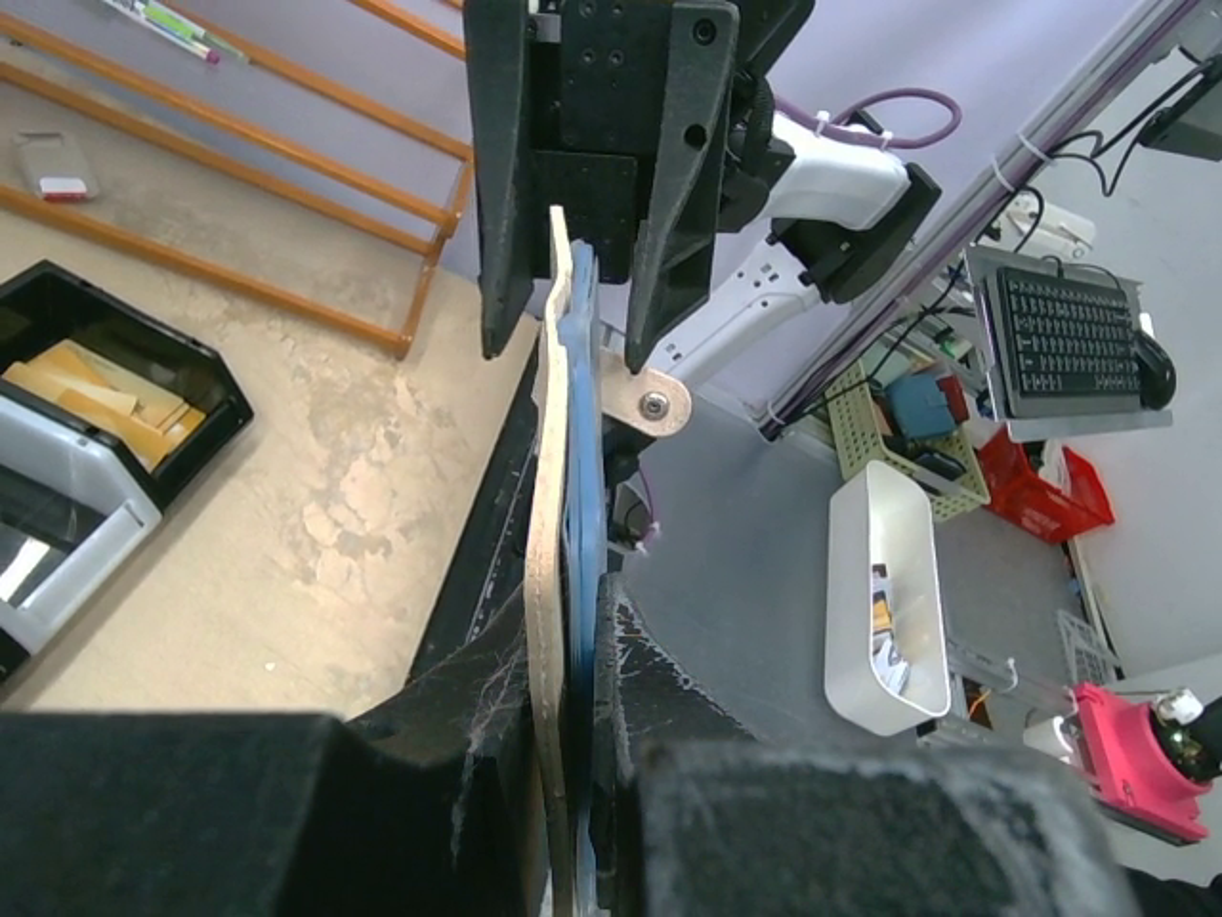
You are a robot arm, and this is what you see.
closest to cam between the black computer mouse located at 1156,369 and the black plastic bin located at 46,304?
The black plastic bin is the nearer one.
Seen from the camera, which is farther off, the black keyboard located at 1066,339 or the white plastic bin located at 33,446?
I'd go with the black keyboard.
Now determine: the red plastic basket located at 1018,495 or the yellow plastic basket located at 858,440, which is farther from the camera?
The red plastic basket is further away.
